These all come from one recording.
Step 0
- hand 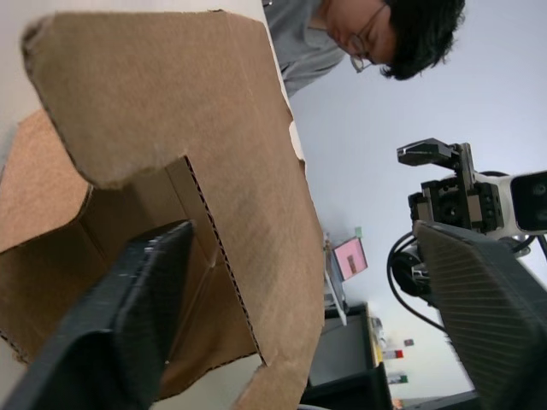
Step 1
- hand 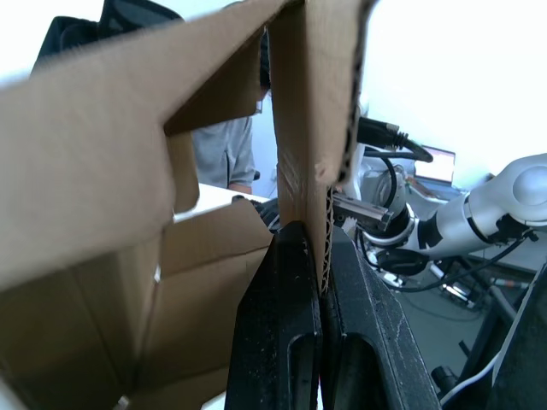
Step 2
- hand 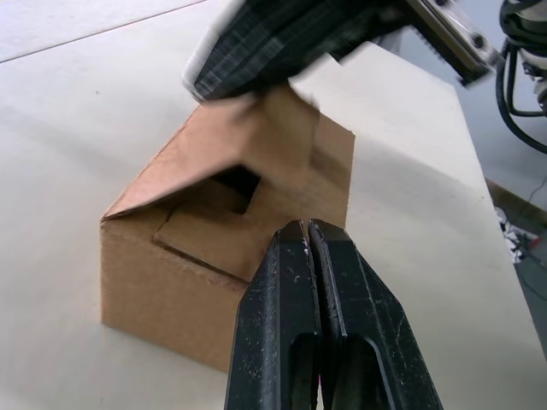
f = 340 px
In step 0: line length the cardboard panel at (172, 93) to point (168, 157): 16 mm.
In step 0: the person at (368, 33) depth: 798 mm.
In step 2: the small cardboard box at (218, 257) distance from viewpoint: 95 mm.
